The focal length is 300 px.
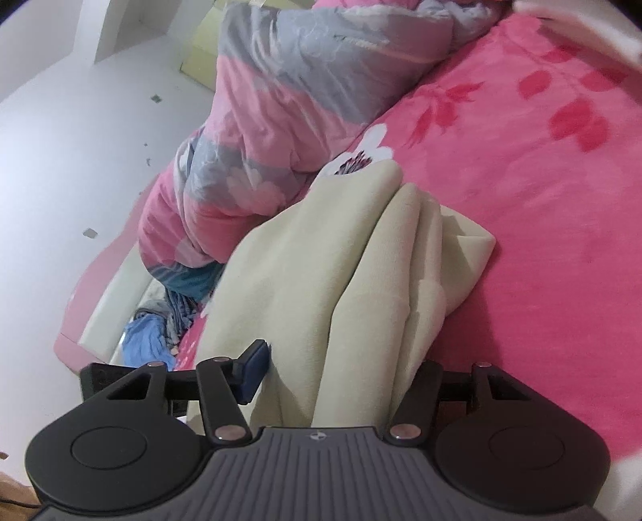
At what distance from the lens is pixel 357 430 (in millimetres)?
60

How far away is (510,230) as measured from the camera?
149mm

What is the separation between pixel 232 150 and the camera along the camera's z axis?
53.3 centimetres

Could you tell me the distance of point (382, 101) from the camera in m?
0.437

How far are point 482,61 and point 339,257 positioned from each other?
38.2cm

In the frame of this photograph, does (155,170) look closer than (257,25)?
No

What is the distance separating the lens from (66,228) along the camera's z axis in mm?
1181

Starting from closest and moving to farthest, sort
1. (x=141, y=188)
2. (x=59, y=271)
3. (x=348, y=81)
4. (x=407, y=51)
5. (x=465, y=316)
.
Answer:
(x=465, y=316) < (x=407, y=51) < (x=348, y=81) < (x=59, y=271) < (x=141, y=188)

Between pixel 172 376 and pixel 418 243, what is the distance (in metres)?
0.103

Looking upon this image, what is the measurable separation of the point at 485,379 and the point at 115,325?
1.505 m

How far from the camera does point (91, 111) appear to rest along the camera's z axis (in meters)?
1.375

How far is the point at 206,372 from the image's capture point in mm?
83

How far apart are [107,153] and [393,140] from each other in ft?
6.035

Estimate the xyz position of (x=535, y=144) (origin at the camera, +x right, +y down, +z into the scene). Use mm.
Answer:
(155, -95, 159)

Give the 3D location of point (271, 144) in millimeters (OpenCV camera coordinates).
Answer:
(-89, -247, 520)

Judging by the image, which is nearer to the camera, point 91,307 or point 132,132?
point 91,307

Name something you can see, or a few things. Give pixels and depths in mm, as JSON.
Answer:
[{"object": "folded cream garment", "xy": [345, 257], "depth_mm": 115}, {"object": "pink floral bedsheet", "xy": [522, 168], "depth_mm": 162}]

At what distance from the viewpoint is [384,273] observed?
0.103 meters
